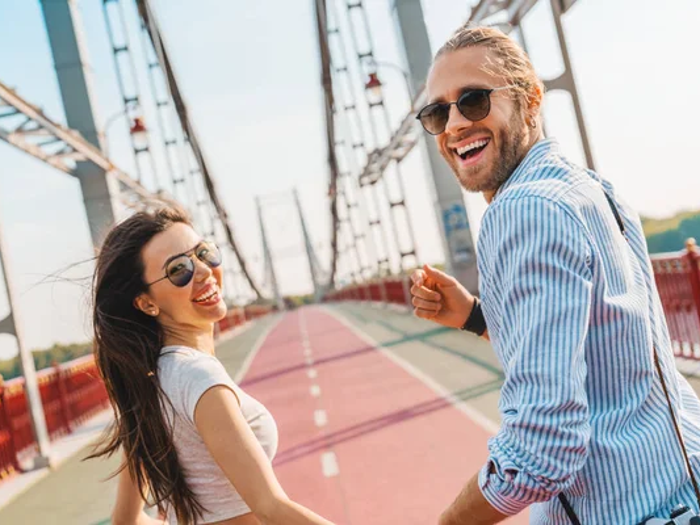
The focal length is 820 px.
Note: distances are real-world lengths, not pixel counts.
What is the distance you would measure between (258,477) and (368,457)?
218 inches

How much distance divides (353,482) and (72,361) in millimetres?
8199

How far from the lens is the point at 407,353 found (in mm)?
14085

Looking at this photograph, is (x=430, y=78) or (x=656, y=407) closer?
(x=656, y=407)

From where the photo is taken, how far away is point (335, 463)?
7.26m

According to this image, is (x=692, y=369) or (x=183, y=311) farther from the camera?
(x=692, y=369)

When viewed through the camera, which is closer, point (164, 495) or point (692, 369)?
point (164, 495)

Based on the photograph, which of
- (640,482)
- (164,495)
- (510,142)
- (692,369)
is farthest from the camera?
(692,369)

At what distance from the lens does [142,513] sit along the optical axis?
2.44 meters

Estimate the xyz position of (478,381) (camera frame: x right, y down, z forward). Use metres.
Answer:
(1.53, 1.42, 9.78)

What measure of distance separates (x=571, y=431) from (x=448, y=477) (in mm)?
5041

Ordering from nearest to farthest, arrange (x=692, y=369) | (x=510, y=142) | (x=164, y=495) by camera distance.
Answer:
(x=510, y=142), (x=164, y=495), (x=692, y=369)

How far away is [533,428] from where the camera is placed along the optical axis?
47.6 inches

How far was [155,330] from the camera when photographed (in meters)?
2.33

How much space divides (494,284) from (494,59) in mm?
458

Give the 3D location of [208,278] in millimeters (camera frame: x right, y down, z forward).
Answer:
(-403, 47, 2348)

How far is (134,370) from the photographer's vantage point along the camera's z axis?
219cm

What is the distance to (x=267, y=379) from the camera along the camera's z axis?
14.1 m

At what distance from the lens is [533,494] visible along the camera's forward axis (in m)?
1.24

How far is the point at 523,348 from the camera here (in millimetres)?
1228

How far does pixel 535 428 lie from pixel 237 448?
34.8 inches

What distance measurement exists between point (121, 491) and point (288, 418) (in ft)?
24.9

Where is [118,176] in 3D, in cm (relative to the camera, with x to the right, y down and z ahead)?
(-403, -150, 1443)
